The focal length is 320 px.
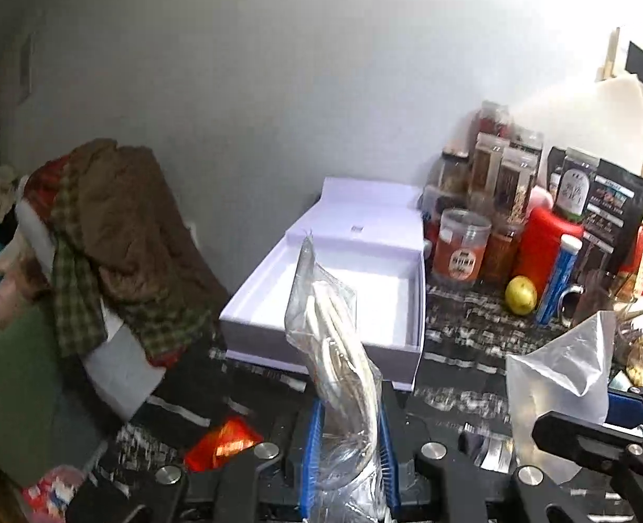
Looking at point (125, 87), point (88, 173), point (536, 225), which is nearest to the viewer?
point (536, 225)

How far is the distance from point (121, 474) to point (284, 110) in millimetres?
758

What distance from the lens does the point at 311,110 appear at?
693mm

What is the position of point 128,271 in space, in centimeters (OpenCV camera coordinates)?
(-49.3, 0.9, 71.8)

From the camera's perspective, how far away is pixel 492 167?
480 mm

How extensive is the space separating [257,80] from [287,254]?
48.1 centimetres

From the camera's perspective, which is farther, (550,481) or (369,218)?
(369,218)

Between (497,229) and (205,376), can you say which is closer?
(205,376)

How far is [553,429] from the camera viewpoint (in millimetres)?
93

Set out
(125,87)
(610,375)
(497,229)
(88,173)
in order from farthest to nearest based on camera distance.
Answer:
(125,87), (88,173), (497,229), (610,375)

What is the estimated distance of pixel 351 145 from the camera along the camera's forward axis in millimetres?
700

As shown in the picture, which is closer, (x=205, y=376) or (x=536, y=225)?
(x=205, y=376)

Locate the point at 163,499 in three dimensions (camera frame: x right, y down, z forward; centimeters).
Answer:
(-3.9, 5.3, 5.3)

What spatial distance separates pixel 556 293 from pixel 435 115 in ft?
1.417

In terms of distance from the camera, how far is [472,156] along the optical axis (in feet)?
1.906

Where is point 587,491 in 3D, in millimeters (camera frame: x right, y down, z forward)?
(268, 222, 174)

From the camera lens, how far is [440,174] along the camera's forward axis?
621mm

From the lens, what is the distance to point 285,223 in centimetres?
85.6

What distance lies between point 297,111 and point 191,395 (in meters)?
0.640

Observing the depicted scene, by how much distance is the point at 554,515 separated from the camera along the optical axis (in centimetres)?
3.9

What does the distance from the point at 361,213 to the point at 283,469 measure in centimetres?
58.0

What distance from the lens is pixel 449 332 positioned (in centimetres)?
40.6

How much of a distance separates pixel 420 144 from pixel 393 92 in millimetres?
130
